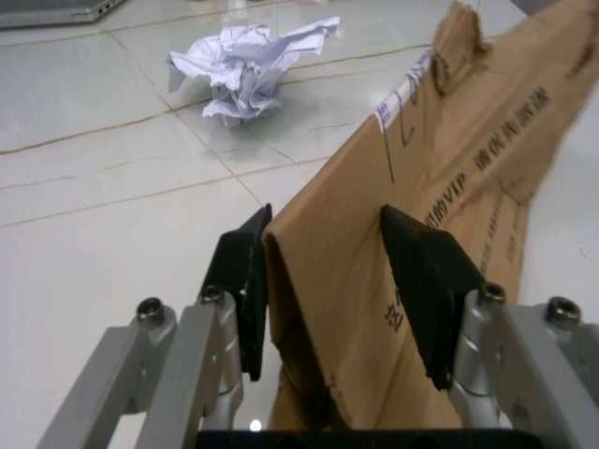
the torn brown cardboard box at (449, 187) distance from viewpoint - 17cm
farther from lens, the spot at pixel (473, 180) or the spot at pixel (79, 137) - the spot at pixel (79, 137)
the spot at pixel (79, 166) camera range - 28cm
